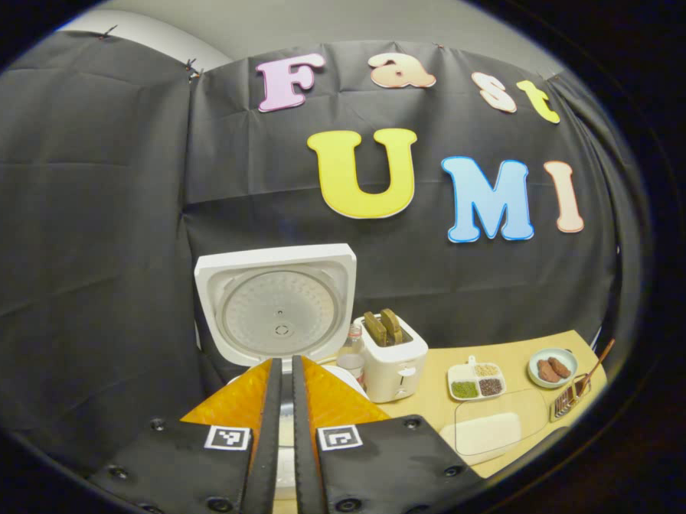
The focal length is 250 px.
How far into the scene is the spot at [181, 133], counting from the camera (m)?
0.769 meters
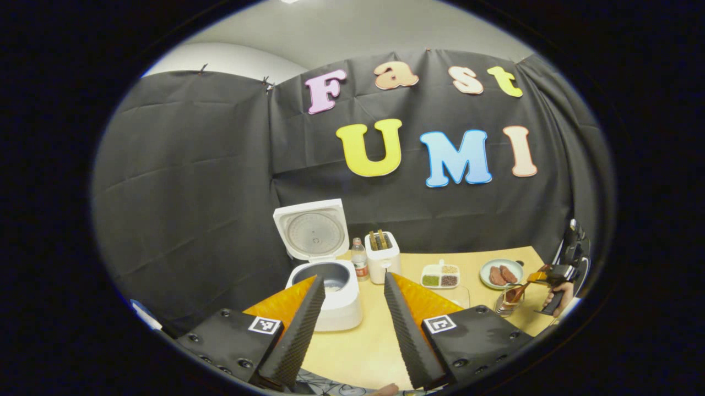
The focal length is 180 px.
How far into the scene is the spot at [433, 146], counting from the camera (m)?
0.796 meters
